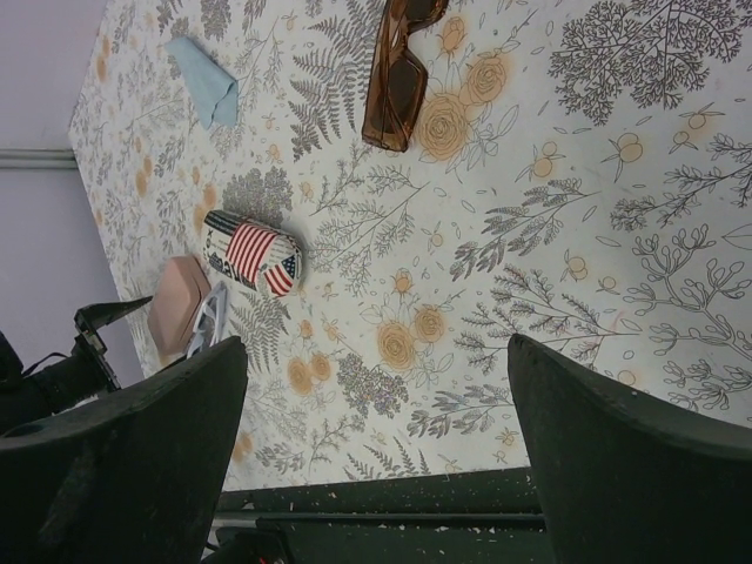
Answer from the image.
<question>Looking at this frame, how far are the fingertips from the light blue cloth at (213, 88)? Reply in plain English.</question>
<answer>The light blue cloth at (213, 88) sits 0.443 m from the gripper's fingertips.</answer>
